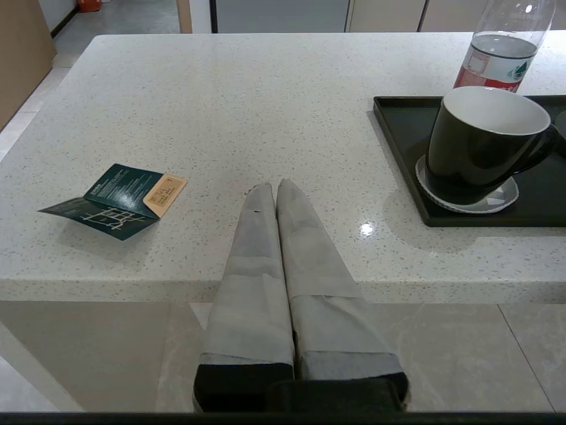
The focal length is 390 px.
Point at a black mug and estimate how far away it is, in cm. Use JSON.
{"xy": [494, 136], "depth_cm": 33.3}
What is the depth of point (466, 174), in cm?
36.9
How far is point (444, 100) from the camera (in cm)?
37.1
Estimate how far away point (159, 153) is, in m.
0.49
